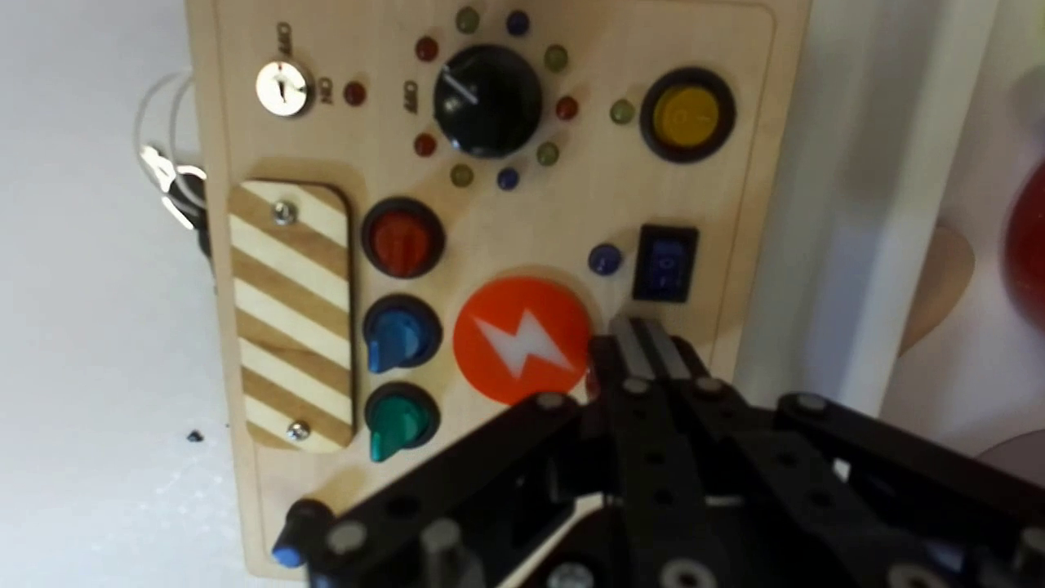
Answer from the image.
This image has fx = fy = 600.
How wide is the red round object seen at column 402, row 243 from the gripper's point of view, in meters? 0.017 m
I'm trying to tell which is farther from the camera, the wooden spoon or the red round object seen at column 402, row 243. The wooden spoon
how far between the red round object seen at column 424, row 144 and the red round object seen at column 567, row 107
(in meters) 0.037 m
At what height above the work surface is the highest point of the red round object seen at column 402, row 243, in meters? 0.033 m
